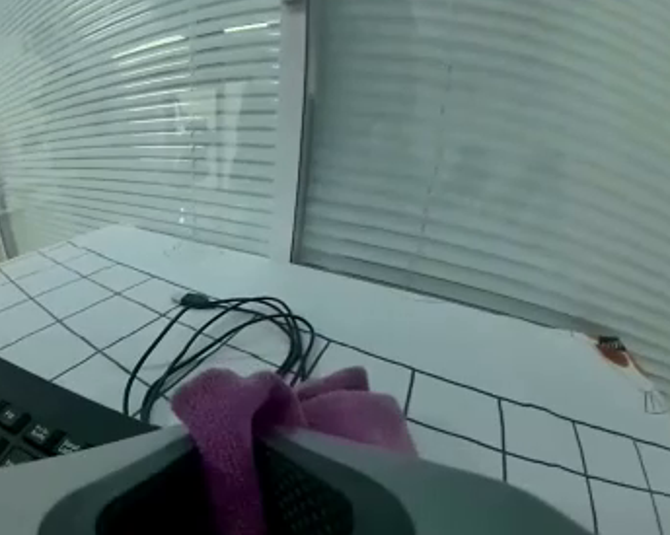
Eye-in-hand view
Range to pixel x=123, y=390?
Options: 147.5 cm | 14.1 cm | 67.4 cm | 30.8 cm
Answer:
14.1 cm
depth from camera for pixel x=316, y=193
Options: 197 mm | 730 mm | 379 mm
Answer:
379 mm
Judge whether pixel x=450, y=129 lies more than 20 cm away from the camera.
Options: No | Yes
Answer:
Yes
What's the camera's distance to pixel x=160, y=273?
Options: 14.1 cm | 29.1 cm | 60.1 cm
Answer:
29.1 cm
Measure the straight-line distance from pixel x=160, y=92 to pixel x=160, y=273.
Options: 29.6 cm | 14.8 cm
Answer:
29.6 cm
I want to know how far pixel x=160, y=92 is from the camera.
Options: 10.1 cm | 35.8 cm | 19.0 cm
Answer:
35.8 cm
